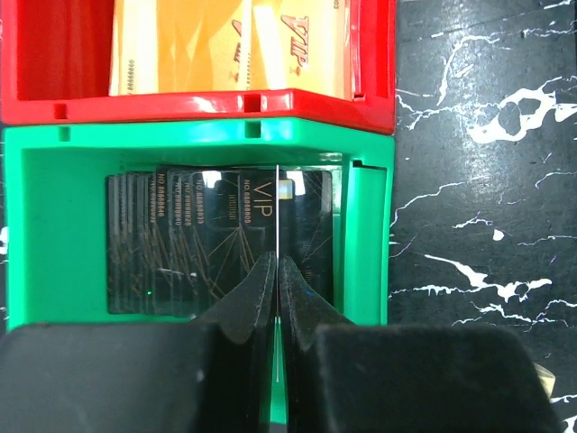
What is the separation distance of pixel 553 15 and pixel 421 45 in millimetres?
64

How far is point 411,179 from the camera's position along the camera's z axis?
0.199m

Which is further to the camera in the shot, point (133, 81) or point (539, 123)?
point (133, 81)

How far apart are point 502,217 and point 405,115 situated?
0.077 meters

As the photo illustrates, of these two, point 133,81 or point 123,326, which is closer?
point 123,326

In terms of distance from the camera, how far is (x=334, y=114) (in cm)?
14.6

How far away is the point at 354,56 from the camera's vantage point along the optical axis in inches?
6.23

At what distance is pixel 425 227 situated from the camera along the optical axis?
19.9 centimetres

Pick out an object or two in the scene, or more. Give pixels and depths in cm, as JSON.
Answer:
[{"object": "credit card", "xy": [277, 207], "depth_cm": 18.2}]

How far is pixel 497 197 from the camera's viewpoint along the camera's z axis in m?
0.189

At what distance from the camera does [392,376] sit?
0.030m

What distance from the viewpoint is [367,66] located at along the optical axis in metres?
0.159

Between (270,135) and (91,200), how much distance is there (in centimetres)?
12.8

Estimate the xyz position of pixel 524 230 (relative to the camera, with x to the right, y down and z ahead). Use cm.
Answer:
(13.0, 0.6, 18.7)

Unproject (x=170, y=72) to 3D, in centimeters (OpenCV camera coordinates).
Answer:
(-6.5, -8.5, 20.4)

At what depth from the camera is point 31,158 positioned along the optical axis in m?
0.166

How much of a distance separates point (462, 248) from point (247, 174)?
12.6 centimetres
